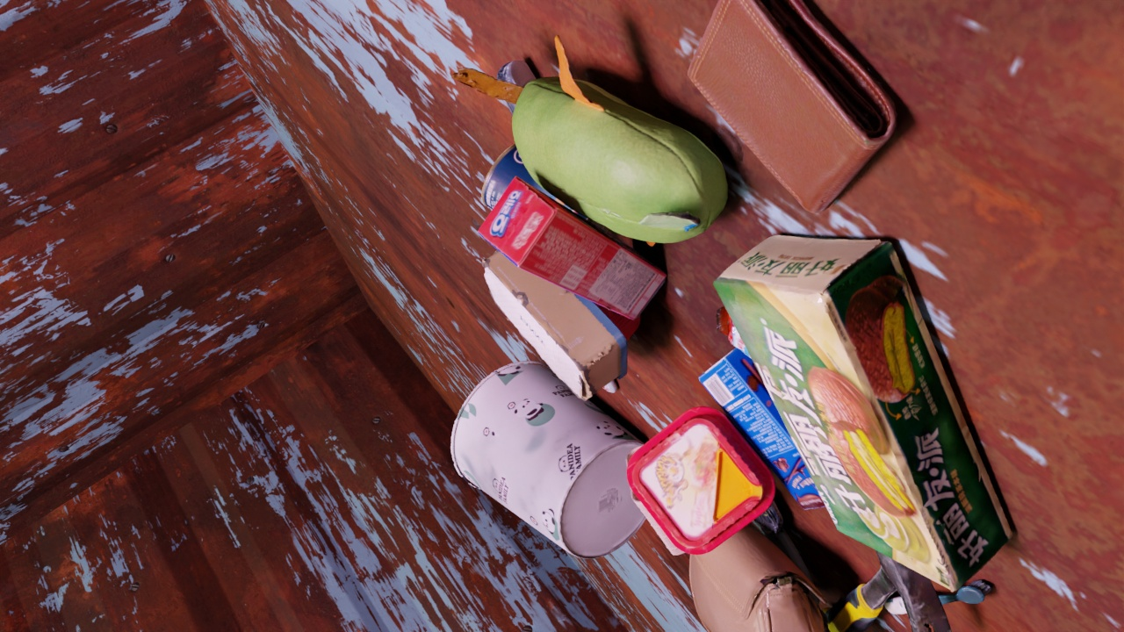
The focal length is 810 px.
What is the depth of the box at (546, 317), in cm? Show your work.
Opposite edges: (486, 259), (616, 389)
Actual size ≈ 18.4 cm
Size in the image = √((616 - 486)² + (389 - 259)²) = 184 px
Depth = focal length · actual size / size in the image = 810 · 18.4 / 184 = 81.0 cm
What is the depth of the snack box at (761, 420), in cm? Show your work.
Opposite edges: (712, 365), (823, 505)
Actual size ≈ 16.1 cm
Size in the image = √((823 - 712)² + (505 - 365)²) = 179 px
Depth = focal length · actual size / size in the image = 810 · 16.1 / 179 = 72.9 cm
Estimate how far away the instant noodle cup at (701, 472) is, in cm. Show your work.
Opposite edges: (646, 517), (747, 440)
Actual size ≈ 12.6 cm
Size in the image = √((747 - 646)² + (517 - 440)²) = 127 px
Depth = focal length · actual size / size in the image = 810 · 12.6 / 127 = 80.4 cm
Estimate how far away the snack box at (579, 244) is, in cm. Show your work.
Opposite edges: (493, 203), (647, 305)
Actual size ≈ 15.9 cm
Size in the image = √((647 - 493)² + (305 - 203)²) = 185 px
Depth = focal length · actual size / size in the image = 810 · 15.9 / 185 = 69.6 cm
